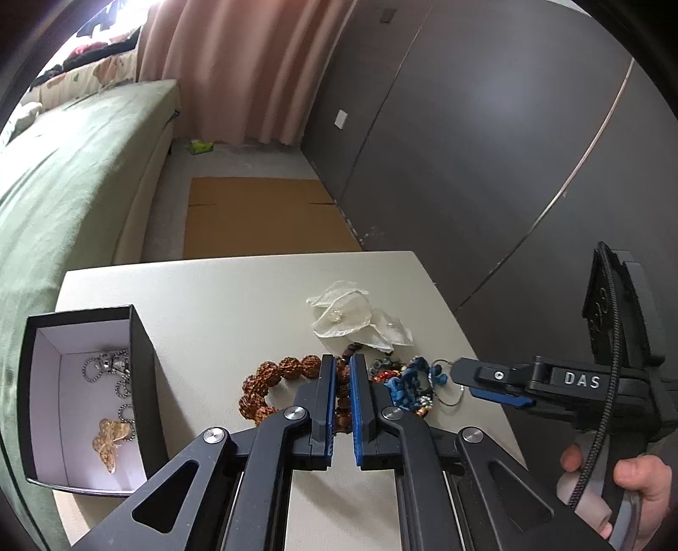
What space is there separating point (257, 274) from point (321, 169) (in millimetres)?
1199

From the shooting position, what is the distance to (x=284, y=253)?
0.878 m

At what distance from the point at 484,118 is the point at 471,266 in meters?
0.401

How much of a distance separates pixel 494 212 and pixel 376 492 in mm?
610

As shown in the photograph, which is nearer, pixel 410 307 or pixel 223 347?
pixel 223 347

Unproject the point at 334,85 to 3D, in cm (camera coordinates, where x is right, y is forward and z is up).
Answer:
(-3.3, 104.0, 108.8)

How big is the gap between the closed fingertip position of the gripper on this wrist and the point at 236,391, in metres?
0.094

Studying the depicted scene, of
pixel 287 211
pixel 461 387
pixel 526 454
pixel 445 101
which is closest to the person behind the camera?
pixel 461 387

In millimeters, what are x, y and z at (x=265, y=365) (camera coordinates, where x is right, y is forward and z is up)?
(-54, 176, -51)

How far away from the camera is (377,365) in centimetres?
21.7

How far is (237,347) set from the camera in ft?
0.631

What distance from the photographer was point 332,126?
1112mm

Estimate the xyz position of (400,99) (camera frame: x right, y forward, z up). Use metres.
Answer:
(0.206, 0.708, 0.683)

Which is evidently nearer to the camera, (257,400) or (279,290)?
(257,400)

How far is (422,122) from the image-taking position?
657mm

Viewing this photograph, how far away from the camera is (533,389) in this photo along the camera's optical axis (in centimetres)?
9.5

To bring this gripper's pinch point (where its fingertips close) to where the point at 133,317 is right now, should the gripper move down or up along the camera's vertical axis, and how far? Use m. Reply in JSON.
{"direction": "up", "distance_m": 0.021}

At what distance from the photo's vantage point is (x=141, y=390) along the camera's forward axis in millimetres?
110

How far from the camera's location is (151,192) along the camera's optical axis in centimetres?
64.3

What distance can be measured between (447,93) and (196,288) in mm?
807

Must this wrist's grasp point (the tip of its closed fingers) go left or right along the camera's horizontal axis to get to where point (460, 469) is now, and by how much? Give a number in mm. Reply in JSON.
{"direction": "right", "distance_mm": 35}

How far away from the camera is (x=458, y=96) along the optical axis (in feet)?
1.703

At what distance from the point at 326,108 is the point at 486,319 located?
1277 mm

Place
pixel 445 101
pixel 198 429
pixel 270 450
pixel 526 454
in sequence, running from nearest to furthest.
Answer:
pixel 270 450, pixel 198 429, pixel 526 454, pixel 445 101

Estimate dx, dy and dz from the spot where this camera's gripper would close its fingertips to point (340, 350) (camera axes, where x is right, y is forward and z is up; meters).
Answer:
(-0.001, 0.093, -0.014)

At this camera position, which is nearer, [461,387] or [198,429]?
[198,429]

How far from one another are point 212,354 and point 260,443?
0.463 feet
